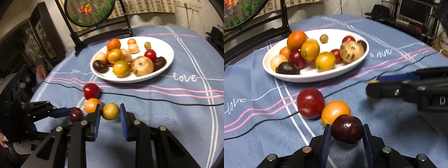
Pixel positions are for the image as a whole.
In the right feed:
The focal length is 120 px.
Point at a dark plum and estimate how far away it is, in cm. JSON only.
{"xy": [347, 129], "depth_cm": 10.6}
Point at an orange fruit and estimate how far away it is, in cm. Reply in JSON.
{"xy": [334, 110], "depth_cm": 14.5}
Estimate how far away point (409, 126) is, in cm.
16.0
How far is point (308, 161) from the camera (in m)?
0.069
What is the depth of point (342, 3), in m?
0.956
